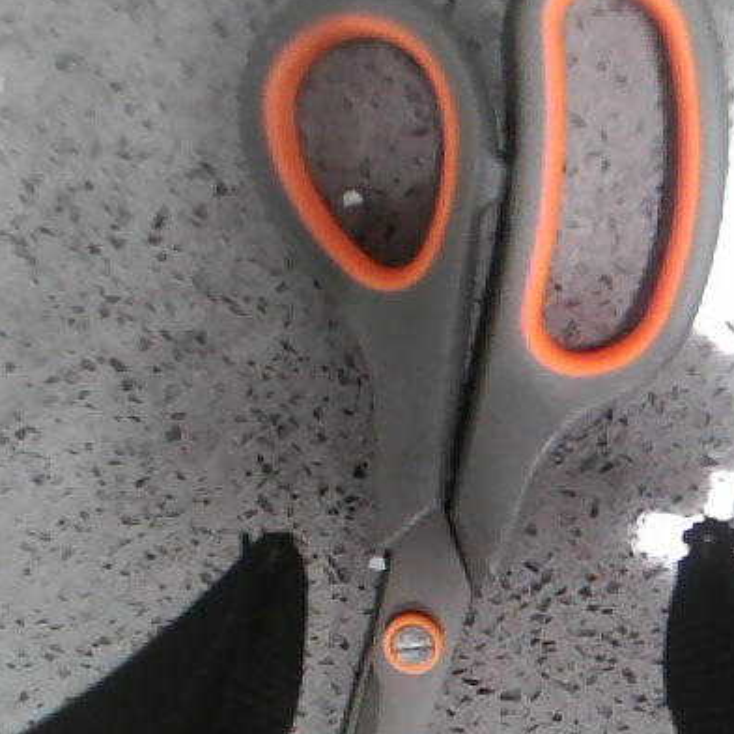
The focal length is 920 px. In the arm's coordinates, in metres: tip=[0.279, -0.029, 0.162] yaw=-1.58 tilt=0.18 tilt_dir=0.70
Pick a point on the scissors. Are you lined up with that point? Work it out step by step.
Scissors: at (419, 365)
Spot straight below the gripper: (512, 489)
Offset right in the image ≈ -0.016 m
Offset up in the image ≈ 0.021 m
Image right, in the arm's axes = (cos(yaw), sin(yaw)) = (cos(-1.58), sin(-1.58)) = (-0.009, -1.000)
Image up, in the arm's axes = (-sin(yaw), cos(yaw)) = (1.000, -0.009)
Move = offset right × image right + offset up × image up = -0.016 × (-0.009, -1.000) + 0.021 × (1.000, -0.009) = (0.021, 0.016) m
Goal = tip + move = (0.279, -0.029) + (0.021, 0.016) = (0.300, -0.013) m
Distance to move = √(0.021² + 0.016²) = 0.026 m
Lined up (within 0.02 m)? 0.026 ≥ 0.02, so no
